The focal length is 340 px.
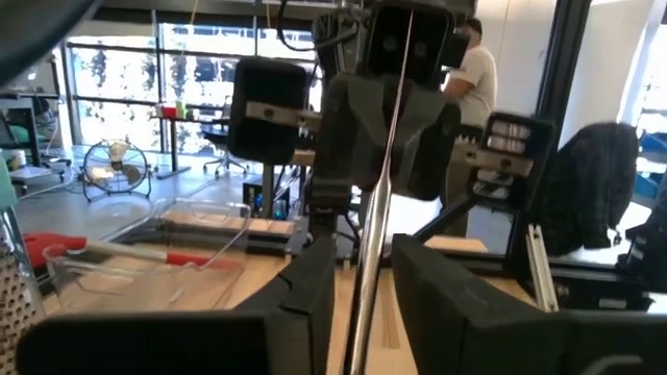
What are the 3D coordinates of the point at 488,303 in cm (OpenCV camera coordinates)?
(2.8, 2.1, 6.2)

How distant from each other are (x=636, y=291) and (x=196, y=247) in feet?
2.631

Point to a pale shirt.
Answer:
(479,81)

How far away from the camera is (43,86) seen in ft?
11.365

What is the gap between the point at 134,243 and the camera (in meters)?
0.624

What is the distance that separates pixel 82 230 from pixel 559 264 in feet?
9.981

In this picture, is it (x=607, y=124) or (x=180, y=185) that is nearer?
(x=607, y=124)

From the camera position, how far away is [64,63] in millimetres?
4237

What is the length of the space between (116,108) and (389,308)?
501.4 cm

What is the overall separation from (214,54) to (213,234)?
4.259 m

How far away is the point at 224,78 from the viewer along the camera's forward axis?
4.342m

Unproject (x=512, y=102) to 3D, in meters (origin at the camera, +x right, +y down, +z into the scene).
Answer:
(1.860, -0.930, 3.534)

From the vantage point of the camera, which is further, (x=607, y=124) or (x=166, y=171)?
(x=166, y=171)

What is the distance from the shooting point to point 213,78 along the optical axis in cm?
433.7

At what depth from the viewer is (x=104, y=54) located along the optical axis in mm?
4274

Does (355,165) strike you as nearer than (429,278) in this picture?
No

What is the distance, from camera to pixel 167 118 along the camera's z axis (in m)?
4.088

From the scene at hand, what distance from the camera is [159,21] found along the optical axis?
4227 mm
